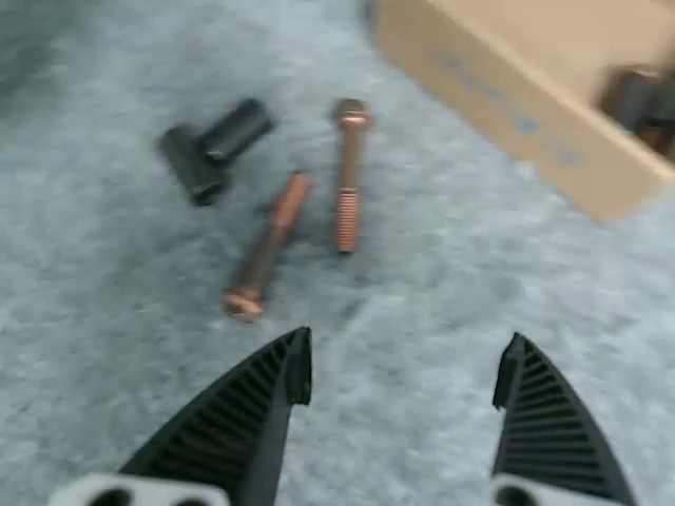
Seen from the camera, the bolts at (270, 247) lie at a depth of 212 mm.
The sleeve at (216, 149) appears at a camera distance of 218 mm.
The image puts the surface at (502, 120) at a depth of 226 mm.
In this photo, of the surface at (599, 120) and the surface at (124, 122), the more distant one is the surface at (124, 122).
